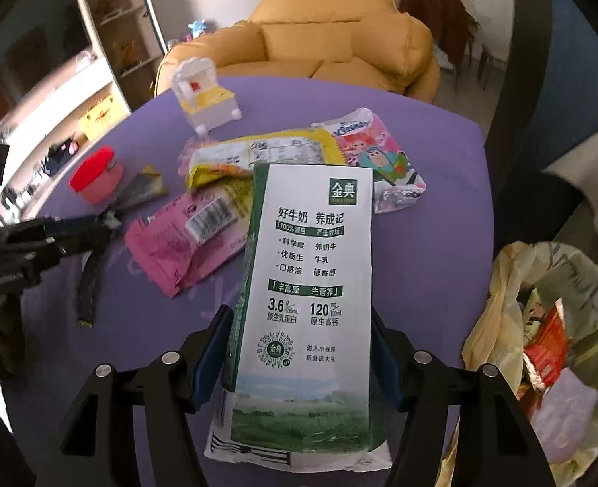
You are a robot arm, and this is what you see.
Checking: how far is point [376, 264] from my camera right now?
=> 0.137 m.
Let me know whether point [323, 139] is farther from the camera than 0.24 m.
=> No.
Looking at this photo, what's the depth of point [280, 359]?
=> Looks like 0.085 m.
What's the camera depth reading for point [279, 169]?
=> Roughly 0.119 m from the viewpoint.
